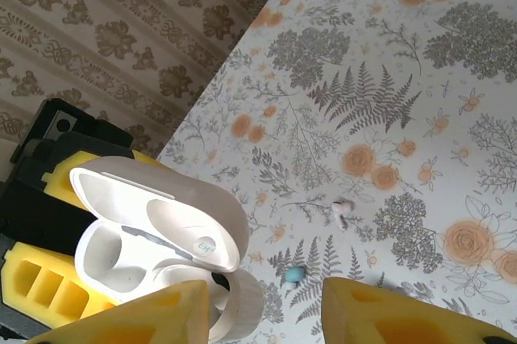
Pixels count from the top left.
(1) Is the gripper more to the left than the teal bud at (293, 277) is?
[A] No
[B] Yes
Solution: [B] Yes
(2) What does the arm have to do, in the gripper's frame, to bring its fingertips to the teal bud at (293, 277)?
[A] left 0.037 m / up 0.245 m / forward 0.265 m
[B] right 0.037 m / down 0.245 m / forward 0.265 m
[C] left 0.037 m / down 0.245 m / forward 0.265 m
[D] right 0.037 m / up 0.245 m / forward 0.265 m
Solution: [B] right 0.037 m / down 0.245 m / forward 0.265 m
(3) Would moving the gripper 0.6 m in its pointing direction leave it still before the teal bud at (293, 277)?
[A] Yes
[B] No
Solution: [B] No
